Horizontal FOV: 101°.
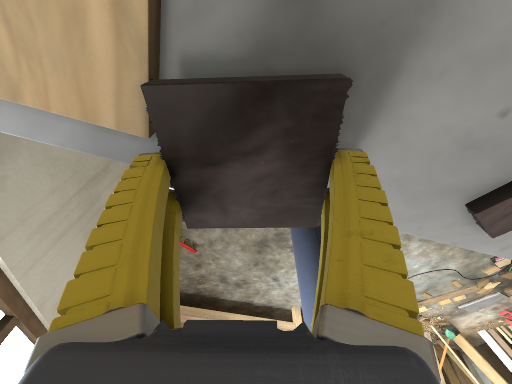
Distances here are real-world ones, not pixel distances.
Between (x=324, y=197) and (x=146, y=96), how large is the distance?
0.386ft

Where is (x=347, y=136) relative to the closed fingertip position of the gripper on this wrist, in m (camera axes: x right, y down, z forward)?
(0.075, -0.035, 0.019)

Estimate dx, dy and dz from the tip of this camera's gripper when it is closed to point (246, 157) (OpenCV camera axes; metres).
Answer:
(-0.002, -0.012, -0.022)

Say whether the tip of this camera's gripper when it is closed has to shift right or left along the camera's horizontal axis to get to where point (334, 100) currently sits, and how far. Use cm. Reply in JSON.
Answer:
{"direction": "right", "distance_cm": 4.2}

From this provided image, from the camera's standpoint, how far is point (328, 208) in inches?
5.27

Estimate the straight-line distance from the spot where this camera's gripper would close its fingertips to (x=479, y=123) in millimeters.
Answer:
175

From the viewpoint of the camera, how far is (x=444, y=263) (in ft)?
5.750

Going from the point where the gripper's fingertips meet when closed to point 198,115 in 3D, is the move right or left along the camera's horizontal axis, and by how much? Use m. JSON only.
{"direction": "left", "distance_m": 0.026}

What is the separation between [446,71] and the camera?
137 mm

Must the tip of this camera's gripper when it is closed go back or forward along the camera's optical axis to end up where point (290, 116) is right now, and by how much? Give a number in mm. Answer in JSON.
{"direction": "back", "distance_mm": 37}

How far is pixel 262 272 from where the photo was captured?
1.878 metres

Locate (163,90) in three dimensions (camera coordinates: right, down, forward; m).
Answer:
(-0.045, -0.049, 0.103)

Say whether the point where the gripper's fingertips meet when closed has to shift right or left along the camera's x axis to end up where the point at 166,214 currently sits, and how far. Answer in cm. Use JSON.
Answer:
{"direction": "left", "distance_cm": 5.2}

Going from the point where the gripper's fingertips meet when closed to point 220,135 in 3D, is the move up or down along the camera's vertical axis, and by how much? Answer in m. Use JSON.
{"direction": "up", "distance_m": 0.023}

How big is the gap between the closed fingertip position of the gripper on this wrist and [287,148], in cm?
3.8

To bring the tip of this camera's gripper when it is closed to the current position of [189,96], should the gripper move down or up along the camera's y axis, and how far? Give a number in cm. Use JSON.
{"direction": "up", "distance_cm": 3.9}

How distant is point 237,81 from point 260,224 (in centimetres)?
9.6

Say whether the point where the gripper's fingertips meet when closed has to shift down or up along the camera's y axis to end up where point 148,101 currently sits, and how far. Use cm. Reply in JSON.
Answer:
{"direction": "up", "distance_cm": 3.7}

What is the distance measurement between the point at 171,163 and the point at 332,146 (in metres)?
0.095

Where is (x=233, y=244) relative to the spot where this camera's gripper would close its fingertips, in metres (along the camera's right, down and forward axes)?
(-0.171, 0.417, 1.503)
